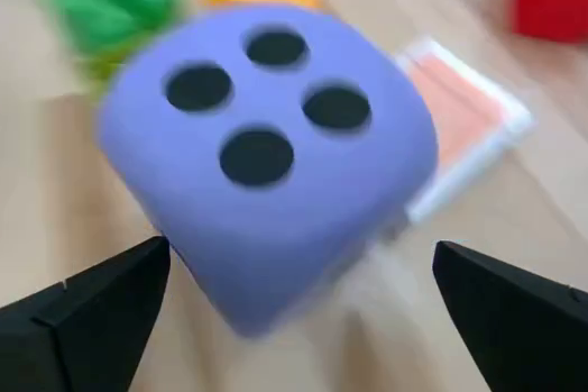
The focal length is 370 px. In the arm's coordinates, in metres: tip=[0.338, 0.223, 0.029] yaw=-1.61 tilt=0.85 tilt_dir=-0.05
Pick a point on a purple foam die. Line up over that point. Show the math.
Purple foam die: pixel (264, 145)
Going straight down, the gripper lands at: (305, 253)
Gap right in the picture ≈ -0.013 m
Gap up in the picture ≈ 0.016 m
Picture right, in the arm's axes = (cos(yaw), sin(yaw)) = (cos(-1.61), sin(-1.61)) = (-0.039, -0.999)
Picture up, in the arm's axes = (-sin(yaw), cos(yaw)) = (0.999, -0.039)
Move = gap right · picture right + gap up · picture up = -0.013 · (-0.039, -0.999) + 0.016 · (0.999, -0.039) = (0.016, 0.012) m
Target = tip + move = (0.338, 0.223) + (0.016, 0.012) = (0.354, 0.235) m
Length of the move = √(0.016² + 0.012²) = 0.02000 m
Lined up before moving (within 0.02 m)? 0.02000 ≥ 0.02, so no
